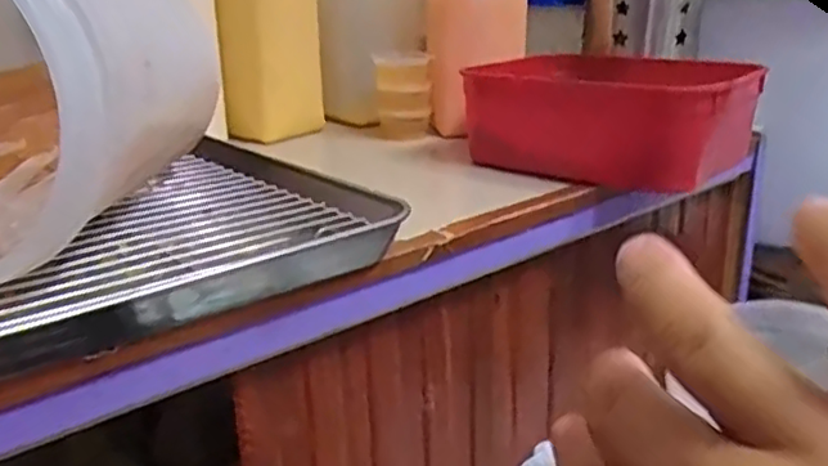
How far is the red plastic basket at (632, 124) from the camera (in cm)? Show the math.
Edges: (466, 117), (751, 128)
Physical span ≈ 21.2 cm
Span in the image = √((751 - 466)² + (128 - 117)²) = 285 px
Focal length ≈ 760 px
Distance from the camera = focal length × physical span / span in the image = 760 × 21.2 / 285 = 56.5 cm
